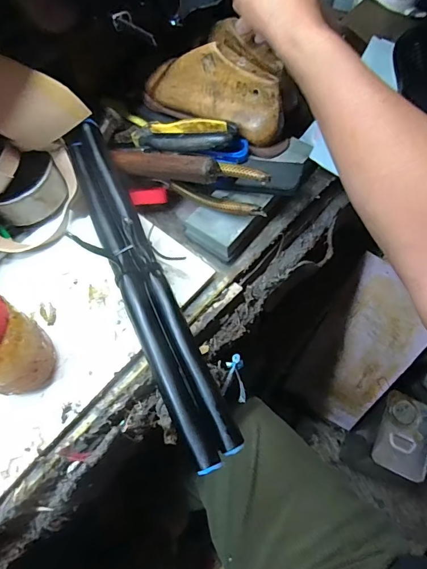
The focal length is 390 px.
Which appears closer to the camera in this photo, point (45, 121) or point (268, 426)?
point (45, 121)

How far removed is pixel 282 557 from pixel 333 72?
50.9 centimetres

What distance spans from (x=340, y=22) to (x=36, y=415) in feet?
2.062

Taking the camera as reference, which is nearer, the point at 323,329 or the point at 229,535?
the point at 229,535

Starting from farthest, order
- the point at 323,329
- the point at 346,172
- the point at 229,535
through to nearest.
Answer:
the point at 323,329, the point at 229,535, the point at 346,172

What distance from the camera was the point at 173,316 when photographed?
15.08 inches

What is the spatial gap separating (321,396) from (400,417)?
18.8 centimetres

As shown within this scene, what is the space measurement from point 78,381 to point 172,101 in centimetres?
35.7

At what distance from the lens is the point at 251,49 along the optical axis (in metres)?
0.461

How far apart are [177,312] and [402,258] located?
205 millimetres

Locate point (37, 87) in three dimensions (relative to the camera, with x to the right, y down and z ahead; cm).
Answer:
(-17.4, -19.5, 38.8)

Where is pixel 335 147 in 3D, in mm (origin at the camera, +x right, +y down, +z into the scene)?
(104, -116, 334)

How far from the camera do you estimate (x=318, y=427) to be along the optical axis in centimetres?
101.1

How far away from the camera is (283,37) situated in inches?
13.28

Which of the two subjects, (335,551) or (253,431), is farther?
(253,431)

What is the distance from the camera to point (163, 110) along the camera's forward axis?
518 mm

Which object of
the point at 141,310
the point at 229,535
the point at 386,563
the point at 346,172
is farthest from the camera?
the point at 229,535

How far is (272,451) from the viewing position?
0.511 metres

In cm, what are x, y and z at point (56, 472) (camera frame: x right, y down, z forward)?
(-14.6, 17.5, 36.5)

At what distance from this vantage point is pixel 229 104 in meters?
0.464

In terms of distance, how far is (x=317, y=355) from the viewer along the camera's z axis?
87.6 cm

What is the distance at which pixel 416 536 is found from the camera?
904mm

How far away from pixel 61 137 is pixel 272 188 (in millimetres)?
243
